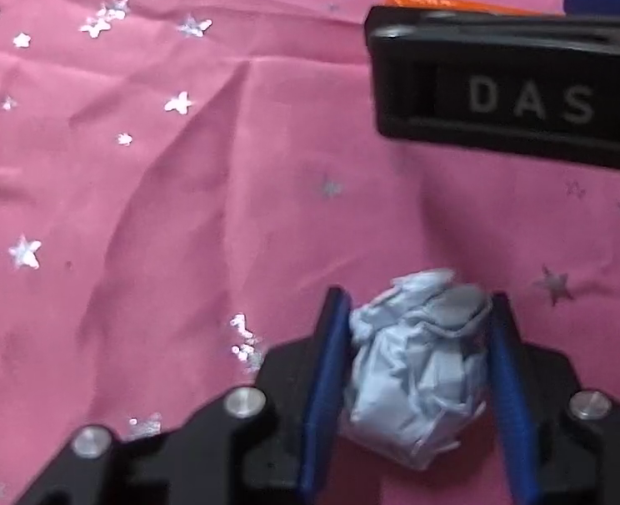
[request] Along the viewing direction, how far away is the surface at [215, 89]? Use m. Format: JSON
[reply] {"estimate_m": 0.162}
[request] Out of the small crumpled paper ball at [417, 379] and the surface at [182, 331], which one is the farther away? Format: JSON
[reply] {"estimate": "surface at [182, 331]"}
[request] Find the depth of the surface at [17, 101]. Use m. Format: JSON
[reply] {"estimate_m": 0.148}
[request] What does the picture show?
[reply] It shows a gripper's two fingers around a crumpled white paper ball over a pink, star-patterned surface.
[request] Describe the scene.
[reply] A black gripper with blue pads has its two fingers on either side of a crumpled white paper ball. Beneath it is a wrinkled pink surface decorated with shiny silver stars. A black object marked with the letters "DAS" is at the upper right, with a bit of something orange and something dark blue at the top edge.
